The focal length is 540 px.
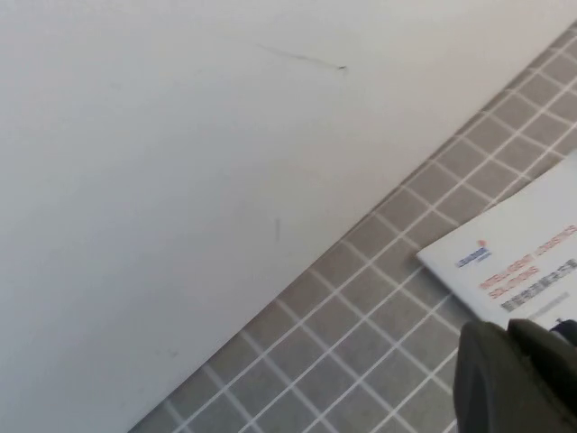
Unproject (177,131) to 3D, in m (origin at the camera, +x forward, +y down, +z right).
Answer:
(0.356, -0.061, -0.071)

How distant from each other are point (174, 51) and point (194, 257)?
19.7cm

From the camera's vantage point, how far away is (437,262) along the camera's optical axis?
579mm

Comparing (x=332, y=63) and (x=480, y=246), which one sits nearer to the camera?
(x=332, y=63)

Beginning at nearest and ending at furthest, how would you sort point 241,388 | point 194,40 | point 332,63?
point 194,40
point 332,63
point 241,388

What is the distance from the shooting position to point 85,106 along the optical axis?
0.984 feet

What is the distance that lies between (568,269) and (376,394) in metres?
0.23

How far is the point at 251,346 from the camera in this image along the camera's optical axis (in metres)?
0.57

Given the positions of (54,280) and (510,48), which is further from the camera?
(510,48)

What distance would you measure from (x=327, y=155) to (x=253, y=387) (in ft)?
0.78

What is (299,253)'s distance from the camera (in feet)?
1.91

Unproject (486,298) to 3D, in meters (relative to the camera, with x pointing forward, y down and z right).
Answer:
(0.541, 0.073, 0.199)

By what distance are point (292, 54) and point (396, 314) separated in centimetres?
29.4

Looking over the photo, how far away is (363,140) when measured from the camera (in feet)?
1.69

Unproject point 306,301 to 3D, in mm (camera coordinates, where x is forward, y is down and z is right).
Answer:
(585, 84, 23)

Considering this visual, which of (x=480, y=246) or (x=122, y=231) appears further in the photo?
(x=480, y=246)

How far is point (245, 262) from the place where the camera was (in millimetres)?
523

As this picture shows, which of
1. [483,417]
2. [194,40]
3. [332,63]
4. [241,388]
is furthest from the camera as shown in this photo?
[241,388]

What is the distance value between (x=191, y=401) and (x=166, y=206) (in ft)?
0.78

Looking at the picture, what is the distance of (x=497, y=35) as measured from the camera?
0.57 meters

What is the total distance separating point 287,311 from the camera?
0.58 m

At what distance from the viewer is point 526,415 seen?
0.248 ft

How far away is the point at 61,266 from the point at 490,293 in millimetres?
396
